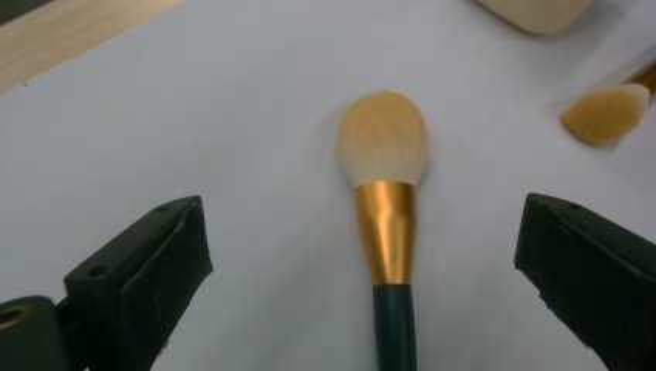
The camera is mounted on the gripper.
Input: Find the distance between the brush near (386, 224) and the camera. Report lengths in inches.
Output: 5.9 inches
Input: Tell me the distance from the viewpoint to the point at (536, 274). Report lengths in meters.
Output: 0.086 meters
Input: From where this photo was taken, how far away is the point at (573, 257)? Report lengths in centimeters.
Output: 7.4 centimeters
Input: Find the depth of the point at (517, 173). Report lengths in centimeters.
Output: 18.1 centimeters
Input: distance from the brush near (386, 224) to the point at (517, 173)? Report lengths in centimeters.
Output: 8.7 centimeters
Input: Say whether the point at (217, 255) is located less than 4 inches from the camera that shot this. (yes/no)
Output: No
